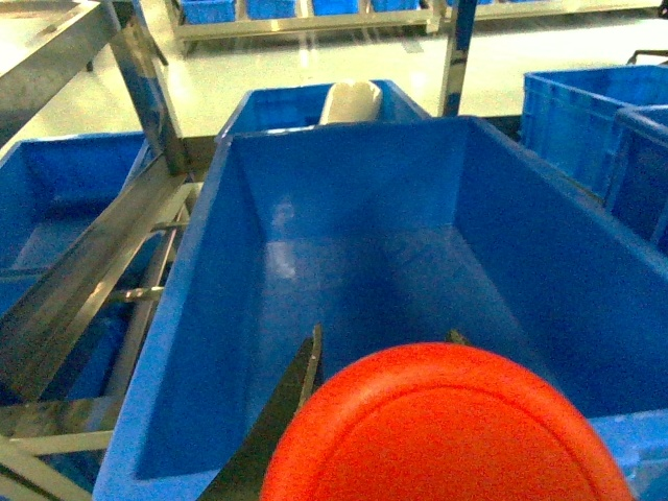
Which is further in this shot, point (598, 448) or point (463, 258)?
point (463, 258)

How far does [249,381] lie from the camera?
0.439 metres

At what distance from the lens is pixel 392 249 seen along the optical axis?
620 mm

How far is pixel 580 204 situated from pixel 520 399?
1.160 ft

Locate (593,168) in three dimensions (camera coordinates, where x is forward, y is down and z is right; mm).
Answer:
(766, -167, 461)

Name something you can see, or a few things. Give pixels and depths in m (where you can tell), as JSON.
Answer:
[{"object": "red button", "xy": [444, 428], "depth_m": 0.064}, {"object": "big blue tub", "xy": [344, 137]}]

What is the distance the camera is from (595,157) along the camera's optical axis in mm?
757

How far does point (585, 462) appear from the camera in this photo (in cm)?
6.0

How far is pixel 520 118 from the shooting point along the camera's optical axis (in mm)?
1026

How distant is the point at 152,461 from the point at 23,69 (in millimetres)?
571

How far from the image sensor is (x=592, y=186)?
0.778 meters

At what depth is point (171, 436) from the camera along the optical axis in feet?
0.743

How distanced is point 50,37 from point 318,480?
0.768 meters

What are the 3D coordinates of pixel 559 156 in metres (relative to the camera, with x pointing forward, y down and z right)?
(0.872, -0.216, 0.455)

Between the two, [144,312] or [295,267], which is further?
[144,312]

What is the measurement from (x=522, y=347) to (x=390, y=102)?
0.589 metres

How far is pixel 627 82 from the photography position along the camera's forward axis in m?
0.992

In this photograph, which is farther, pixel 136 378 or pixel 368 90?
pixel 368 90
